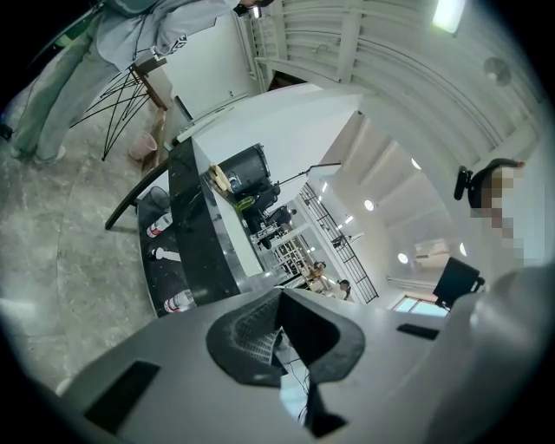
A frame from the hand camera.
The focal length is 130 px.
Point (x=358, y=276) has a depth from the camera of 509.0 centimeters.
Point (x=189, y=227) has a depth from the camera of 38.7 centimeters.
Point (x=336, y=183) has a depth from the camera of 620.7 centimeters.
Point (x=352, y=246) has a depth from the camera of 546.1 centimeters.
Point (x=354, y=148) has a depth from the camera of 504.1 centimeters.
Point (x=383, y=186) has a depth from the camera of 466.8 centimeters.
